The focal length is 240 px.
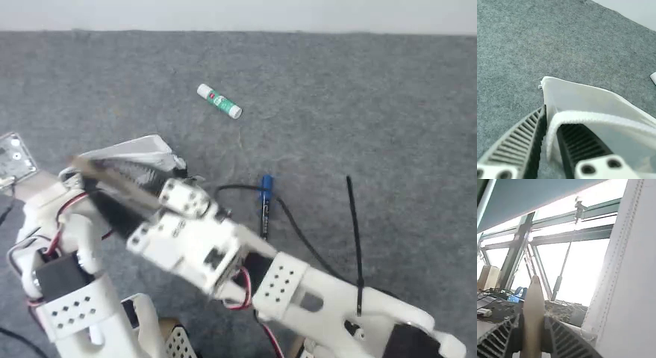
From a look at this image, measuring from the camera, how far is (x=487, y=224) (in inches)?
84.87

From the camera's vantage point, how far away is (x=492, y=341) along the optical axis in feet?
0.325

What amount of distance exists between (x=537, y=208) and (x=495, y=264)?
0.830 m

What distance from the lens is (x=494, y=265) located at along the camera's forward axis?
2038 millimetres

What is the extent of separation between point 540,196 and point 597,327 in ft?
3.154

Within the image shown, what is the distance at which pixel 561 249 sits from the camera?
50.97 inches

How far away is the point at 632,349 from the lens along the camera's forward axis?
59.6cm

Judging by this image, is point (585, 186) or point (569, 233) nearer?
point (585, 186)

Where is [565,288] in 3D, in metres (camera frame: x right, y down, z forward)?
(-0.004, 0.092, 1.107)

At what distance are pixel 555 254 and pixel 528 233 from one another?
0.508 meters

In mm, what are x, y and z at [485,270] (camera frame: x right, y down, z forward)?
(-622, 14, 1777)

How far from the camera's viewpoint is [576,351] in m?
0.097

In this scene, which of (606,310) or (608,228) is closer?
(606,310)

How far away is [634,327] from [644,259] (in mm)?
191

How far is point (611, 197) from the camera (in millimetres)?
1072

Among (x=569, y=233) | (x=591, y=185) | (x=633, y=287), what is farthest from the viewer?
(x=569, y=233)

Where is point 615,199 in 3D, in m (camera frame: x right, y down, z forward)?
(0.211, -0.298, 1.047)

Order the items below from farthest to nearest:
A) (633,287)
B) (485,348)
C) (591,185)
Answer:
(591,185) > (633,287) > (485,348)

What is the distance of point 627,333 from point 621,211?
40.8 cm

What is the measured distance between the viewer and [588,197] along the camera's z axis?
1.193 m

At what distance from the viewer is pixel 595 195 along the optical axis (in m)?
1.168

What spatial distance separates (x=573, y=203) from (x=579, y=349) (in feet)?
4.045

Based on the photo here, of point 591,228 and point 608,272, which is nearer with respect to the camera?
point 608,272
